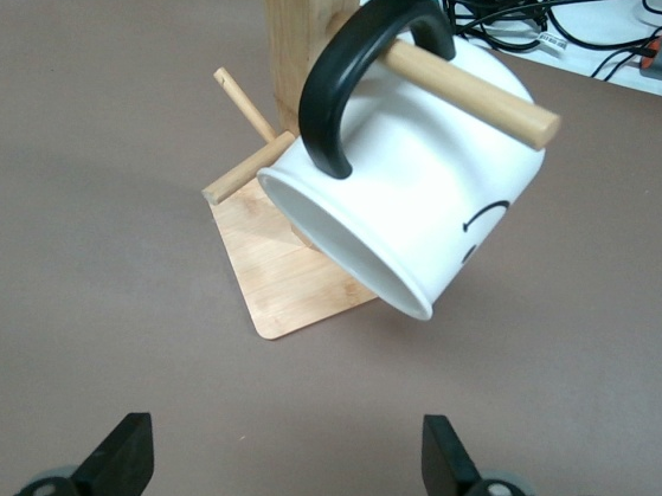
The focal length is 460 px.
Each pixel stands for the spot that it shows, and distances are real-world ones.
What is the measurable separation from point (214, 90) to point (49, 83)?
0.180m

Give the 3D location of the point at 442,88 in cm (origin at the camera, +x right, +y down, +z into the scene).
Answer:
(3.1, -4.5, 13.2)

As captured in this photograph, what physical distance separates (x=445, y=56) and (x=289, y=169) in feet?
0.219

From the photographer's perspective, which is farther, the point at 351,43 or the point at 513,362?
the point at 513,362

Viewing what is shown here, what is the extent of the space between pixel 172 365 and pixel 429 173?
1.154ft

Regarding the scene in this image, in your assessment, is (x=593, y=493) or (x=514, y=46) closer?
(x=593, y=493)

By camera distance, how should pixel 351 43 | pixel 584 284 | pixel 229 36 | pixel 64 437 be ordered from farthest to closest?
pixel 229 36, pixel 584 284, pixel 64 437, pixel 351 43

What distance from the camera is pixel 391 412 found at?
16.54 inches

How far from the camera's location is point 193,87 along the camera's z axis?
19.48 inches

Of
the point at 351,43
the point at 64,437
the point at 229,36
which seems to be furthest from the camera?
the point at 229,36

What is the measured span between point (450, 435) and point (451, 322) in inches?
12.64

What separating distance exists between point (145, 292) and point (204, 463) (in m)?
0.169

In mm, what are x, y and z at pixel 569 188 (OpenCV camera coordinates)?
(246, -61, 483)

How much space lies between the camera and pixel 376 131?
0.154 metres

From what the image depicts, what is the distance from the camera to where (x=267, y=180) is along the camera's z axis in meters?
0.175

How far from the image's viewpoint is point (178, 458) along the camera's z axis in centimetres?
40.1

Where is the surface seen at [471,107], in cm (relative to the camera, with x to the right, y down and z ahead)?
(3.8, -3.8, 12.7)

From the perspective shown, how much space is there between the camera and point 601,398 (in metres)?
0.431

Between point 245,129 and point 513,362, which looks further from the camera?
point 245,129

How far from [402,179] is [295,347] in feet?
1.014

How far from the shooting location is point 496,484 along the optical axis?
0.106m

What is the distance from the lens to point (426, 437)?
0.143 metres

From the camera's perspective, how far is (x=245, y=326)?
0.434 metres
